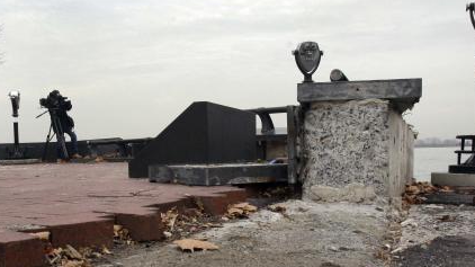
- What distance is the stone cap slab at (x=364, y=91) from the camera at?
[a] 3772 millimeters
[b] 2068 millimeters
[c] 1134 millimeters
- a
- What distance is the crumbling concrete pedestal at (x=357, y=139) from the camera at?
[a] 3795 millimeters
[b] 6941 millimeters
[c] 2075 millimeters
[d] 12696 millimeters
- a
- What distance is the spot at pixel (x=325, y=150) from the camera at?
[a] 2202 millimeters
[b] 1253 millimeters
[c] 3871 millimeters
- c
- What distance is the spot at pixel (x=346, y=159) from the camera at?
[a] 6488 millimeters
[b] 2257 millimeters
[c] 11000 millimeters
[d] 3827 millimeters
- d
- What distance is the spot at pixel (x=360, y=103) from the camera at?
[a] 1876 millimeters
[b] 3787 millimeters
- b
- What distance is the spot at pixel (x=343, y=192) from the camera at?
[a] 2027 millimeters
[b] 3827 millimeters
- b
